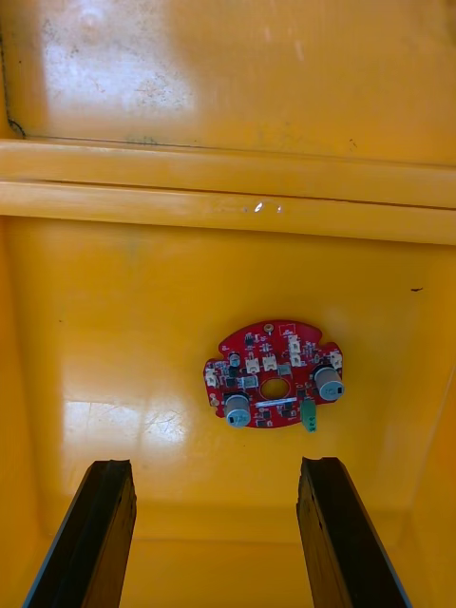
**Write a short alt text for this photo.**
A red circuit board lies in a yellow-orange bin, with two dark gripper fingers reaching in from below.

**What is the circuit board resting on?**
It is resting on the floor of a yellow-orange bin.

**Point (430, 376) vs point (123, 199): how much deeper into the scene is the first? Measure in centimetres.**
10.3 centimetres

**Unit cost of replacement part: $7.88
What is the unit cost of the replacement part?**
The replacement part costs $7.88 per unit.

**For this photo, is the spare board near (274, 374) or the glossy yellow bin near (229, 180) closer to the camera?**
the glossy yellow bin

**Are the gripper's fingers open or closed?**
The gripper's fingers are open, with a wide gap between them.

